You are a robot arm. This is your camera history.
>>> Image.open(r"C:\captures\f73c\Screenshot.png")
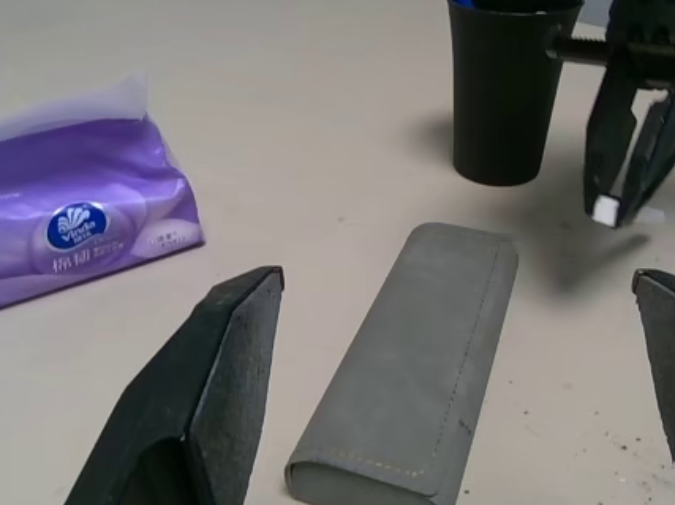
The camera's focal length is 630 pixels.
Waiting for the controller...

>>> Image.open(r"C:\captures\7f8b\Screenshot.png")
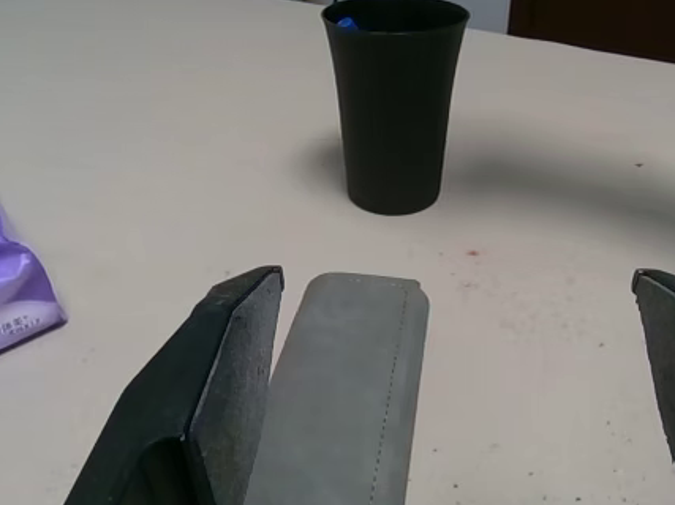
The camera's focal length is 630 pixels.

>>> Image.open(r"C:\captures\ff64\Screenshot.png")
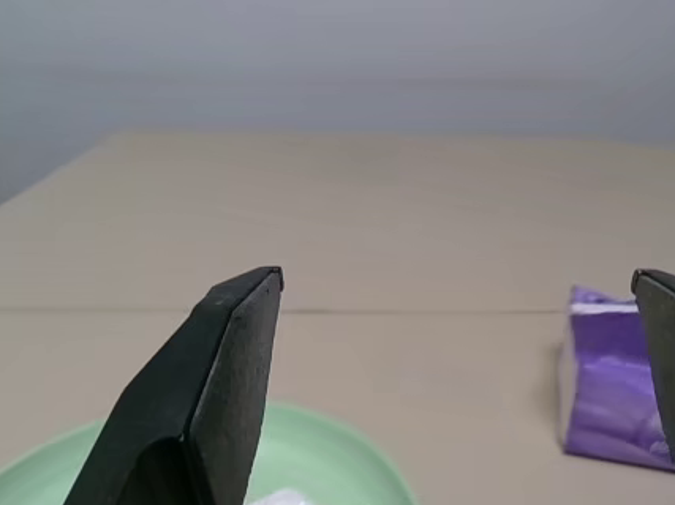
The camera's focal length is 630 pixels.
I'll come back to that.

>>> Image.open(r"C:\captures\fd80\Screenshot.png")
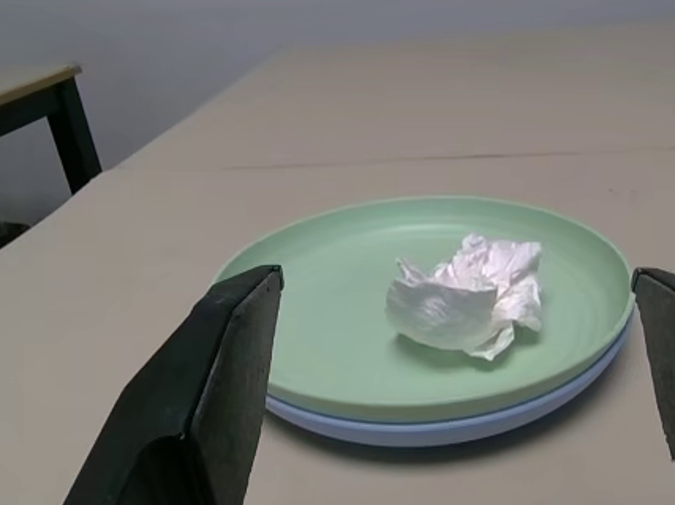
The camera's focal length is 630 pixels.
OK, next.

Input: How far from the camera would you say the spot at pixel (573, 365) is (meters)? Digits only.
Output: 0.207
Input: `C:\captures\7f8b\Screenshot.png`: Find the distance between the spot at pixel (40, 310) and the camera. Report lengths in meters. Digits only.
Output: 0.297
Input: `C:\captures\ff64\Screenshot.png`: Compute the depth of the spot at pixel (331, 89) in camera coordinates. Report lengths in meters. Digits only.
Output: 1.304
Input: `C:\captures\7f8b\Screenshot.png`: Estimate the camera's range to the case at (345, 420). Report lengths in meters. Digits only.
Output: 0.224
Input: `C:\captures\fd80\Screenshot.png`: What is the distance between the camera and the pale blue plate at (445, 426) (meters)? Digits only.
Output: 0.212
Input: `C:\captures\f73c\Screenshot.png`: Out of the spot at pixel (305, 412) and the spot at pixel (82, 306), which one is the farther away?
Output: spot at pixel (82, 306)
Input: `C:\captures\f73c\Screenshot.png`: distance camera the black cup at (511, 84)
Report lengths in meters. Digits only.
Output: 0.351
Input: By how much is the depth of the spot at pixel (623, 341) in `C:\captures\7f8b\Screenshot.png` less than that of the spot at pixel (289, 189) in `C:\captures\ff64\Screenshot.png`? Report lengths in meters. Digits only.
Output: 0.509
